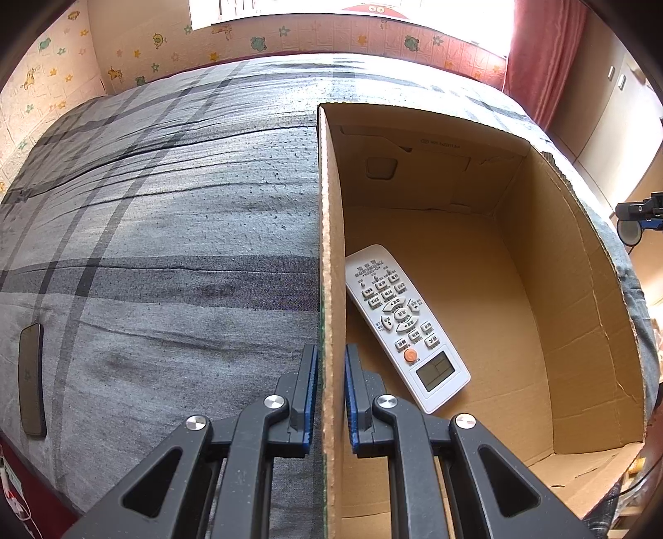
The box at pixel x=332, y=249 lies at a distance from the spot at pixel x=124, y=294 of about 23.5 centimeters.
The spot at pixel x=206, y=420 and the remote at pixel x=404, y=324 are 14.5 centimeters apart.
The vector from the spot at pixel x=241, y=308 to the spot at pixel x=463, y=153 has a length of 24.7 centimeters.
